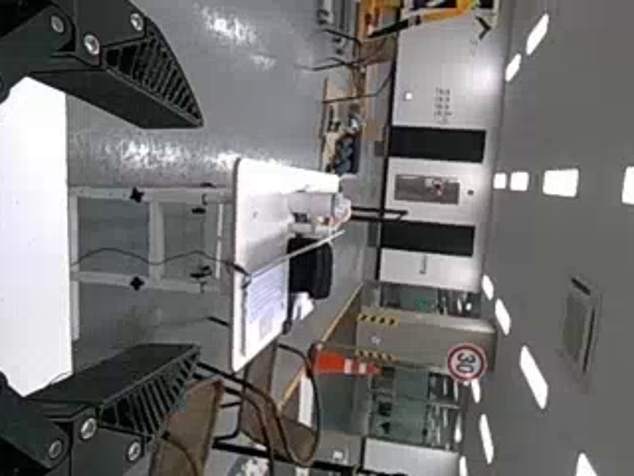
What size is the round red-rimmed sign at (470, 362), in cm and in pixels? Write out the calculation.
Actual span ≈ 44.2 cm
Opposite edges: (448, 362), (486, 362)
Span in the image = 486 - 448 = 38 px
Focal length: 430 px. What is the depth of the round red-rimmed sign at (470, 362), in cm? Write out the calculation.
Distance from the camera = focal length * actual span / span in the image = 430 * 44.2 / 38 = 500.2 cm
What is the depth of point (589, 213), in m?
3.95
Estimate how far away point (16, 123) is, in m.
0.47
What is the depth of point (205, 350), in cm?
245.6
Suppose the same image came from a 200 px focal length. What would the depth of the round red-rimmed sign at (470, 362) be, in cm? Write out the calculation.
Distance from the camera = focal length * actual span / span in the image = 200 * 44.2 / 38 = 232.6 cm
